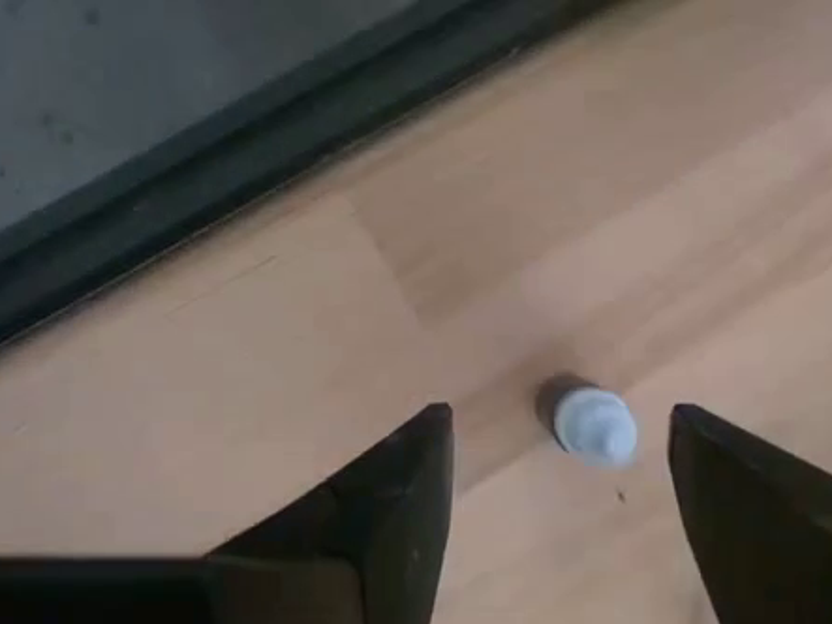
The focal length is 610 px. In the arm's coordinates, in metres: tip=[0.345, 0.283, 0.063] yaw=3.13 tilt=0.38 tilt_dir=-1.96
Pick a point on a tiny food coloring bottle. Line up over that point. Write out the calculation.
Tiny food coloring bottle: pixel (592, 423)
Spot straight below the gripper: (501, 403)
Gap right in the image ~ 0.019 m
Gap up in the image ~ -0.003 m
Image right, in the arm's axes = (cos(yaw), sin(yaw)) = (cos(3.13), sin(3.13)) = (-1.000, 0.012)
Image up, in the arm's axes = (-sin(yaw), cos(yaw)) = (-0.012, -1.000)
Move = gap right * image right + gap up * image up = 0.019 * (-1.000, 0.012) + (-0.003) * (-0.012, -1.000) = (-0.019, 0.003) m
Target = tip + move = (0.345, 0.283) + (-0.019, 0.003) = (0.326, 0.286) m
Length of the move = sqrt((-0.019)**2 + 0.003**2) = 0.019 m
Lined up before the move (within 0.02 m)? 0.019 < 0.02, so yes
